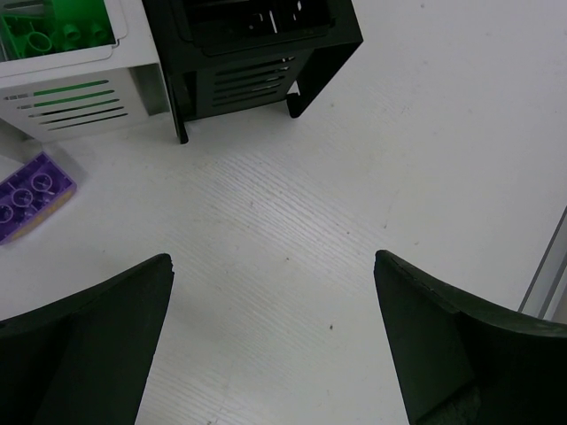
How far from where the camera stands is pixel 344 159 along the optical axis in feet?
1.067

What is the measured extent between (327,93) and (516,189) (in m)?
0.232

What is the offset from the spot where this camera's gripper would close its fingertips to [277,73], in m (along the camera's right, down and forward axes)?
(0.000, -0.112, 0.078)

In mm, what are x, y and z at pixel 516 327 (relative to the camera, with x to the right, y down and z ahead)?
(45, 22, 68)

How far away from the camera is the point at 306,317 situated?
306 mm

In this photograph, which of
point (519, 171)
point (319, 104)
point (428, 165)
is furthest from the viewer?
point (519, 171)

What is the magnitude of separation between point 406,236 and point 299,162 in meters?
0.126

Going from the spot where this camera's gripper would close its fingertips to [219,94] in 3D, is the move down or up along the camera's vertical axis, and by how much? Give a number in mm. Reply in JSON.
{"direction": "up", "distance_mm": 100}

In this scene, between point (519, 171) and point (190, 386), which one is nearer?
point (190, 386)

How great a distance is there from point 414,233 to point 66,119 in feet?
0.980

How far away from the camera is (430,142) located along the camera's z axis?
0.350 m

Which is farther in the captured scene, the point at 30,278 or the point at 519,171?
the point at 519,171

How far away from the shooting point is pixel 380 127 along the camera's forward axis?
0.337 m

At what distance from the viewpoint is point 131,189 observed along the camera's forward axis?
0.278 meters

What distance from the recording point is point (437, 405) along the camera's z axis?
8.9cm

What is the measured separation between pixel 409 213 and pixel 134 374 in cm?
28.8

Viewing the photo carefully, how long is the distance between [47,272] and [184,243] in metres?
0.101

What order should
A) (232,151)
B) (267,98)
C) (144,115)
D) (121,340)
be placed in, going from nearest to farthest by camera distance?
(121,340)
(144,115)
(267,98)
(232,151)

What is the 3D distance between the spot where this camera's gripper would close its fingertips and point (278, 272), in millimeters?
156

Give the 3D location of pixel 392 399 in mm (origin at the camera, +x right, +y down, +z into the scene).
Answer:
(99, 171, 320)

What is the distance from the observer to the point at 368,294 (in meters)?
0.322

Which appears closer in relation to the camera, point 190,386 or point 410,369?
point 410,369

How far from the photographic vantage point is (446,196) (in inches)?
13.78

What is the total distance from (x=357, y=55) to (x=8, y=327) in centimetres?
34.2

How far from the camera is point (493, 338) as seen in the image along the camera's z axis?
0.064 meters

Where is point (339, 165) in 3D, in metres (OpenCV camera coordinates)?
(0.050, -0.046, 0.324)

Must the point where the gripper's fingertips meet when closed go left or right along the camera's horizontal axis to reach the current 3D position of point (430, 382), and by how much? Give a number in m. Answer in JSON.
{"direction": "right", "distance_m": 0.044}
